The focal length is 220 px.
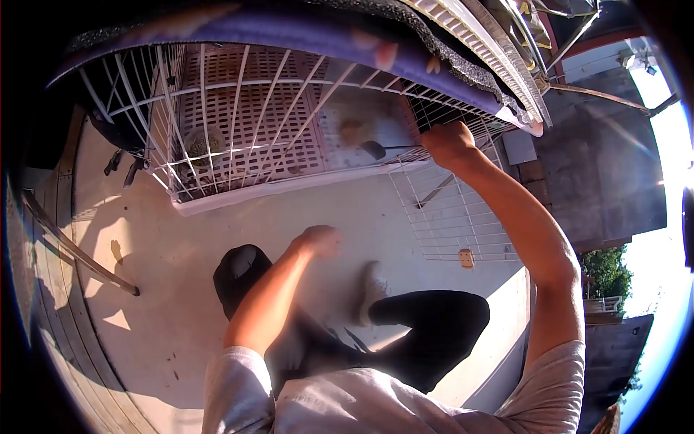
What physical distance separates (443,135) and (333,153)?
1.545ft

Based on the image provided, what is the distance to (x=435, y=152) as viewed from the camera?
0.351 meters

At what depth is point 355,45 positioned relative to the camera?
8.8cm

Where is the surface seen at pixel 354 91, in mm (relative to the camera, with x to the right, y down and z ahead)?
(-36, -511, 814)

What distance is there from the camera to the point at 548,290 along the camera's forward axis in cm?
20.9

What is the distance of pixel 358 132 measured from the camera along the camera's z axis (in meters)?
0.797

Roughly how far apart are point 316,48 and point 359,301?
881 mm

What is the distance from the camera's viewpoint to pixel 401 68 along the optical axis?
0.391 feet

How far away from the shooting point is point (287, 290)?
356mm

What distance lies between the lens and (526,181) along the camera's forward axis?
2.351 m

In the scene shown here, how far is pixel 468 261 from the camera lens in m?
0.695

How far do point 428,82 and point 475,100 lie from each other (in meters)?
0.103

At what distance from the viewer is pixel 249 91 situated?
0.586 meters

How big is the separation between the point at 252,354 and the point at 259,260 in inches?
7.85

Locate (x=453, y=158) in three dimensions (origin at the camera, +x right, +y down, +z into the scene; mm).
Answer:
(142, -89, 322)

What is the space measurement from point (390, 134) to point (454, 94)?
753 millimetres

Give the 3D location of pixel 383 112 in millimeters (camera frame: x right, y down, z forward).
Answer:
(89, -450, 891)
